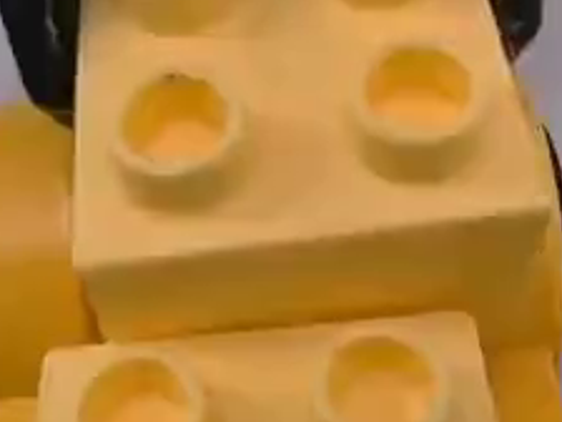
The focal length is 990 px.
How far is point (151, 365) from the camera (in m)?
0.070
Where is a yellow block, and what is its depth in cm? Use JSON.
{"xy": [23, 305], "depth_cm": 8.7}
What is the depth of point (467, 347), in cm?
7.1
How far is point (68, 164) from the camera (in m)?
0.092
